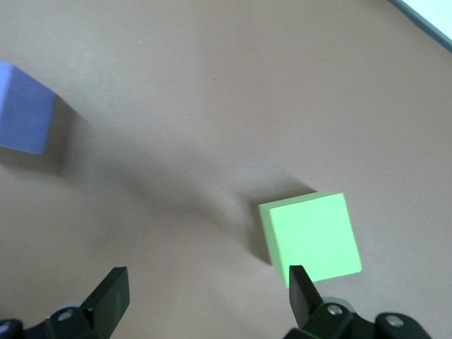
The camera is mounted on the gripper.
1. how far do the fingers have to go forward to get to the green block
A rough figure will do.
Around 41 millimeters.
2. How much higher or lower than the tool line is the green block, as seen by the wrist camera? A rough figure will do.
10 millimeters up.
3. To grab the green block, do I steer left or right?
Right.
